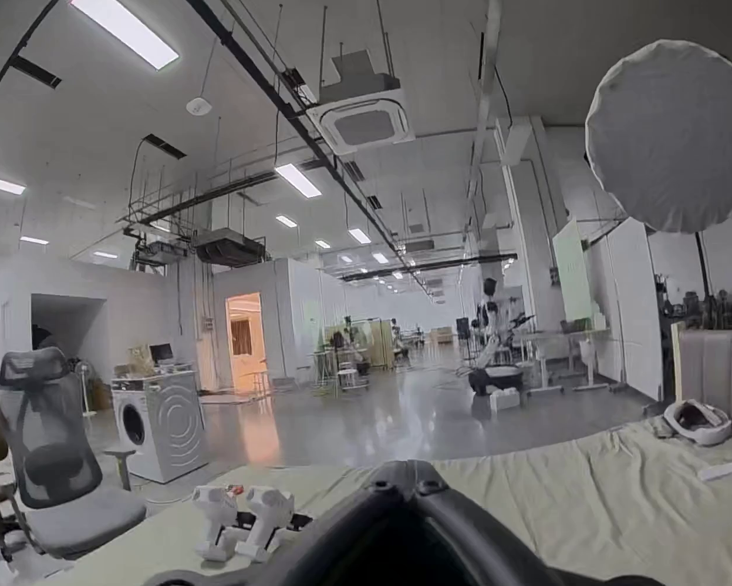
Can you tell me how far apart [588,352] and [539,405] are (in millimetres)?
1504

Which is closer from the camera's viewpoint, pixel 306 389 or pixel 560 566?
pixel 560 566

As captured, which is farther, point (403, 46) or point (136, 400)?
point (403, 46)

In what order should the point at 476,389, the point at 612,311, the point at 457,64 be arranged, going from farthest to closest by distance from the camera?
the point at 457,64, the point at 476,389, the point at 612,311

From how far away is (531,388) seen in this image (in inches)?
146.45

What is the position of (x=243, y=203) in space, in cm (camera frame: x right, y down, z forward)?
(-298.1, -219.3, 766.3)

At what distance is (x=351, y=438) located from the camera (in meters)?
3.237

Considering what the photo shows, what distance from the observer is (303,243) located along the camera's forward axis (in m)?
8.368

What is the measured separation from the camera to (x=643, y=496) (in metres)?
0.520

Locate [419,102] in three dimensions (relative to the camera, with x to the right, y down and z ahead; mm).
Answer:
(917, -3658, 5697)

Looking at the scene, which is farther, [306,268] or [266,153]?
[306,268]

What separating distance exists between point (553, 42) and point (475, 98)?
6.377 feet

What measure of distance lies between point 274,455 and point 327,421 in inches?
51.14

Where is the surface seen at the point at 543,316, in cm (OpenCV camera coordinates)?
(325.5, 39.4, 552.9)

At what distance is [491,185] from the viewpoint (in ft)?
24.004

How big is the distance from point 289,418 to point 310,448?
1588 mm

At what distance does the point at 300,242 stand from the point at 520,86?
20.063ft

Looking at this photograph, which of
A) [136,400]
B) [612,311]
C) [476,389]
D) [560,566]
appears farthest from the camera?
[476,389]

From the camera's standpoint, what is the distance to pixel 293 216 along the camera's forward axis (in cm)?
834.9

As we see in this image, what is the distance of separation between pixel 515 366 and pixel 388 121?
11.345ft

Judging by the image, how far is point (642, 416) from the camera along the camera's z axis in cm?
204.4

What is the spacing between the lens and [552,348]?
5190 millimetres

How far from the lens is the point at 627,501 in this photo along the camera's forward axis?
53.5 centimetres
